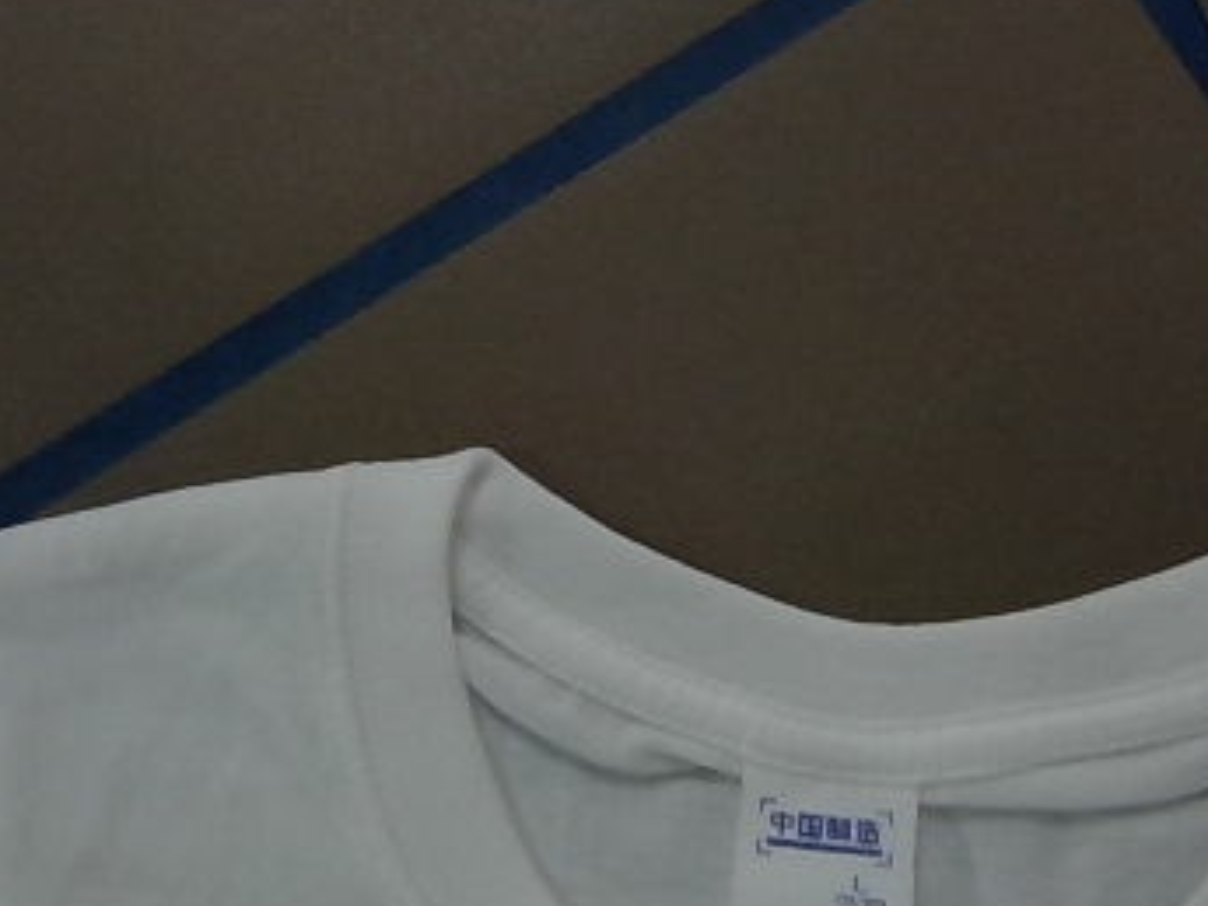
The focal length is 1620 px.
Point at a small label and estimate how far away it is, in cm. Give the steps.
Pixel: (828, 858)
Edge pixels: (738, 841), (912, 861)
Size in the image = sqrt((912 - 738)^2 + (861 - 841)^2) = 175 px
Physical size ≈ 3.0 cm
Depth = focal length * physical size / size in the image = 1620 * 3.0 / 175 = 27.8 cm
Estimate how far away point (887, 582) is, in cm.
28.6
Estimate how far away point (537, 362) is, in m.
0.29
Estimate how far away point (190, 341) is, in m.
0.30
